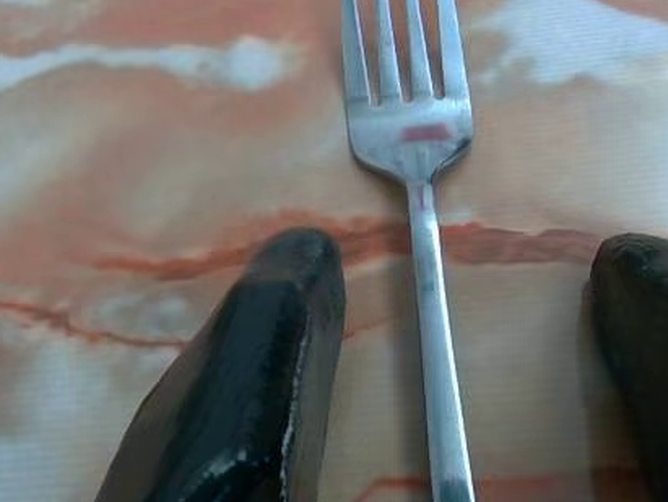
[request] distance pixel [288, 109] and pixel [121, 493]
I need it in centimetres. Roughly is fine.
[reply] ~8 cm
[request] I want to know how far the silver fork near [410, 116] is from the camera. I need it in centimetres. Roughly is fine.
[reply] ~12 cm
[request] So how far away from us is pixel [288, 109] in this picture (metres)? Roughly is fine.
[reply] ~0.13 m
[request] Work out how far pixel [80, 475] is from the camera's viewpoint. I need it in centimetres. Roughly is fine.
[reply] ~10 cm
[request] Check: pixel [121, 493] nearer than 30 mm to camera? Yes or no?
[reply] no
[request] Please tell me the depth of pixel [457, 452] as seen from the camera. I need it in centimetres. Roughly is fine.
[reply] ~9 cm
